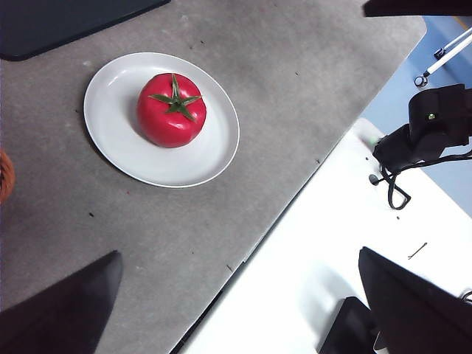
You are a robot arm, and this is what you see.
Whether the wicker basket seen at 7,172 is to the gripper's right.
no
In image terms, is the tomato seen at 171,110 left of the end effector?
yes
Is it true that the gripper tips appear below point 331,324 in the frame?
no
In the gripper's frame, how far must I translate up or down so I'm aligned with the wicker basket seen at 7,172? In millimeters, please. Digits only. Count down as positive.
20
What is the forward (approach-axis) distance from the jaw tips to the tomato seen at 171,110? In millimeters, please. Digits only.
252
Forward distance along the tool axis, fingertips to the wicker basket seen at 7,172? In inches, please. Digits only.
5.9
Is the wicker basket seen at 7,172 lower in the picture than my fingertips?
no
